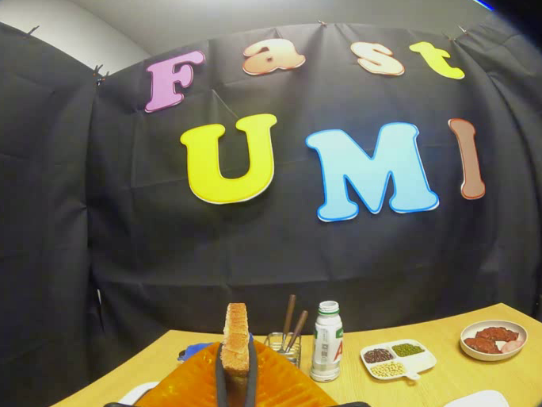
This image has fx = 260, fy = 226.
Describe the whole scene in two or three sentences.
A light wooden table stands in front of a black curtain decorated with colorful letters spelling "Fast UMI". On the table are a white bottle, a container with sticks in it, a sectioned white dish of small beans or grains, and a bowl of reddish-brown food. In the foreground, a browned piece of what looks like bread is upright between dark gripper fingers, with a ridged orange surface around it.

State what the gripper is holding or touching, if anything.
A browned, bread-like piece

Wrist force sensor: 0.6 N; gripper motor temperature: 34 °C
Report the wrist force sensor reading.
0.6 N

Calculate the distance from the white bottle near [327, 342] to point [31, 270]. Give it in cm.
87.2 centimeters

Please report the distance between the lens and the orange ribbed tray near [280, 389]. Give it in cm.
7.6 centimeters

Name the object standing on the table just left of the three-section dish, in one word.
Bottle

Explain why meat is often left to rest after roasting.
Resting helps the meat keep more of its juices when it is sliced.

